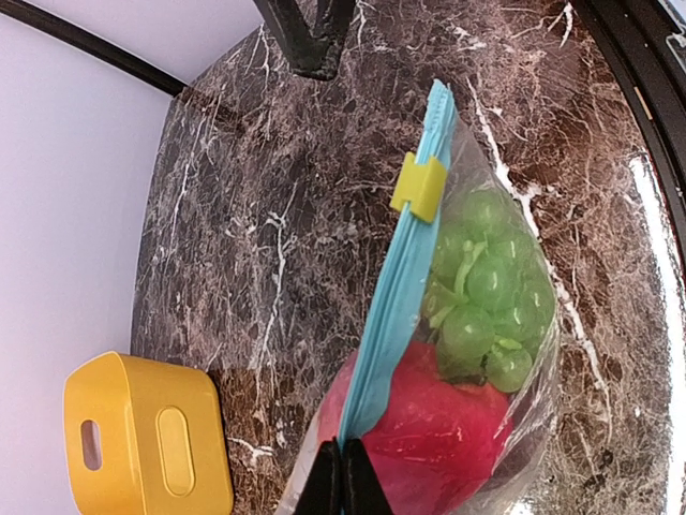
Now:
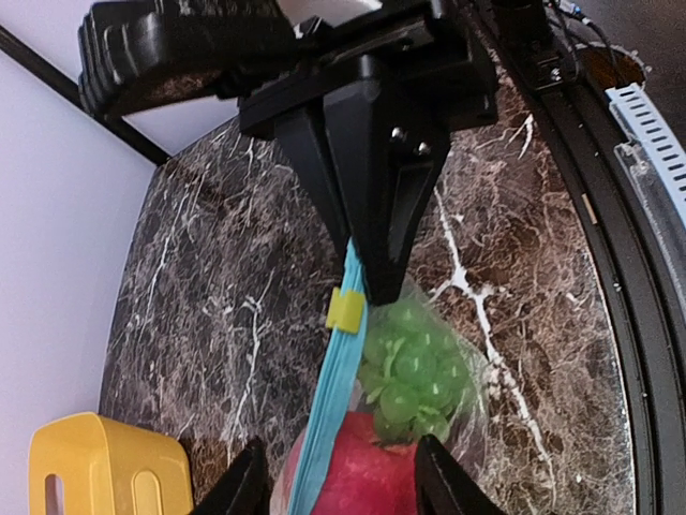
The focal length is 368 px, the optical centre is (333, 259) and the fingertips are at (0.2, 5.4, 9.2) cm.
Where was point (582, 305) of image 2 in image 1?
[641, 209]
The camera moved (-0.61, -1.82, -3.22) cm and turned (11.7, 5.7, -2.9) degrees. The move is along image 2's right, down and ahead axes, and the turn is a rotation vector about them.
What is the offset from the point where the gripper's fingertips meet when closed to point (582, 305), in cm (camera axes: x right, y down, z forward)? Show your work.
In image 1: (641, 209)
Lens distortion: too large to triangulate
Estimated depth: about 22.8 cm
Right of the camera: about 18.4 cm
Down from the camera: about 3.4 cm
Offset = (right, down, depth) - fingertips = (18.4, 3.4, 22.8) - (0.2, 5.4, 9.2) = (18.2, -2.0, 13.6) cm
Would closing now pinch that exact spot? no
